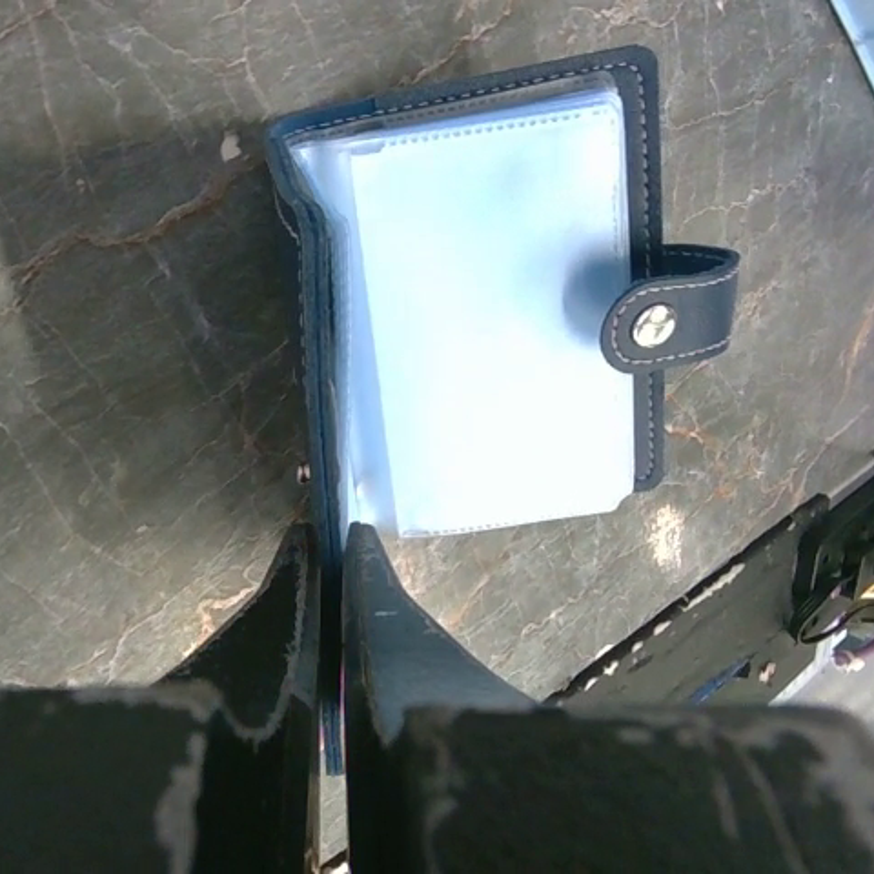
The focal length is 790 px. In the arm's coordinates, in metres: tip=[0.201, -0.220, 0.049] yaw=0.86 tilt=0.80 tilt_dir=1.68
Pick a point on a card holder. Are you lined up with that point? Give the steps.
Card holder: pixel (505, 304)
Spot straight below the gripper: (229, 471)
Error right in the picture ~ 0.041 m
Error up in the picture ~ 0.040 m
Picture right, in the arm's axes = (cos(yaw), sin(yaw)) = (cos(0.86), sin(0.86)) = (0.652, 0.758)
Picture up, in the arm's axes = (-sin(yaw), cos(yaw)) = (-0.758, 0.652)
Move = error right * picture right + error up * picture up = 0.041 * (0.652, 0.758) + 0.040 * (-0.758, 0.652) = (-0.004, 0.057) m
Target = tip + move = (0.201, -0.220) + (-0.004, 0.057) = (0.197, -0.163) m
Length of the move = sqrt((-0.004)**2 + 0.057**2) = 0.057 m
Lined up (within 0.02 m)? 0.057 >= 0.02, so no
